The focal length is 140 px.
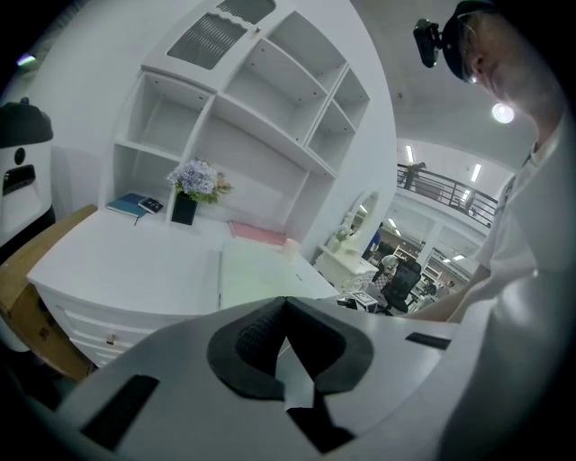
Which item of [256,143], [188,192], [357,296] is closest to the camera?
[357,296]

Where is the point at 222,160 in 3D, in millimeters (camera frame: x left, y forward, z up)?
(314, 617, 359)

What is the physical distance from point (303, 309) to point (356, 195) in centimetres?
145.7

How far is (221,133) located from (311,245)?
3.631 ft

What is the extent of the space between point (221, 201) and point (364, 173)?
1296 mm

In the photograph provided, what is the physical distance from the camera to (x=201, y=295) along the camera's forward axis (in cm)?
27.1

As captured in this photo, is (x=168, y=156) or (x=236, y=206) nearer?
(x=168, y=156)

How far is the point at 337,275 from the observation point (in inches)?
44.41

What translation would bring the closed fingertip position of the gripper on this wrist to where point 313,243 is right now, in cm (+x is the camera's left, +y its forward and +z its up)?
(-27.1, 116.5, -6.8)

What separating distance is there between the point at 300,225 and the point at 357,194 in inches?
32.97

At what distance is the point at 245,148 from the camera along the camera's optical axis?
641mm

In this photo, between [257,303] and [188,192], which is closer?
[257,303]

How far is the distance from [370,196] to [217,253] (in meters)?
1.686

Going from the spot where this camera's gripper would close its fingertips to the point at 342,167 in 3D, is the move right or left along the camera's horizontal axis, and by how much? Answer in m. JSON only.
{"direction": "right", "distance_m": 0.328}

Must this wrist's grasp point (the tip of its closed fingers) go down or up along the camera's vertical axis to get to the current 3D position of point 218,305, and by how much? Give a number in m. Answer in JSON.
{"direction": "down", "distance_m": 0.119}

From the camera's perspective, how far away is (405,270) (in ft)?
6.286

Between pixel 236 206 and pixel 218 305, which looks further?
pixel 236 206

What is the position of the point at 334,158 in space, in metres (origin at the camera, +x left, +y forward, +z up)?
(-0.302, 0.738, 0.441)

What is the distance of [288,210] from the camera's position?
0.964 m

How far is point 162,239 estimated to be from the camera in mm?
354

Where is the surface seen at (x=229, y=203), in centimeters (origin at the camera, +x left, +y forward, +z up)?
(31.3, 73.2, 15.3)

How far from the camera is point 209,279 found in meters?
0.328

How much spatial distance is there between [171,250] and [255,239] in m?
0.389

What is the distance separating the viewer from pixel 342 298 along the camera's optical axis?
0.311 metres

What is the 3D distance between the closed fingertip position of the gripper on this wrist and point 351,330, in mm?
59

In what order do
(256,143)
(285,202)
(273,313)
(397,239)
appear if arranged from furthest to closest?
(397,239)
(285,202)
(256,143)
(273,313)

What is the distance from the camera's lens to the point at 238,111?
393 mm
